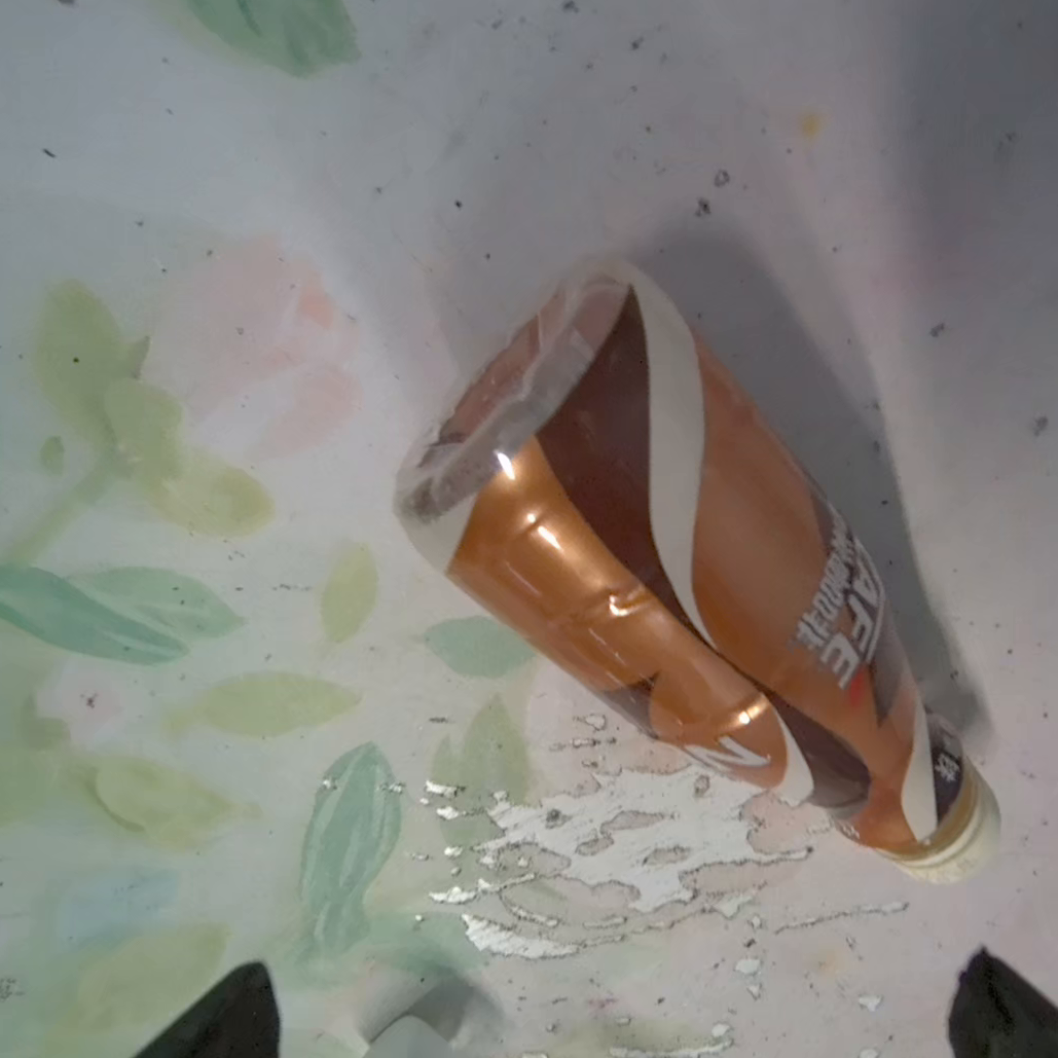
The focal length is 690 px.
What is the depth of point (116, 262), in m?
0.134
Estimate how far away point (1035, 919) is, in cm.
22.6
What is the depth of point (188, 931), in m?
0.183
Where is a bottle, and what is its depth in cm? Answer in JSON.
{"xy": [607, 497], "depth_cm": 10.1}
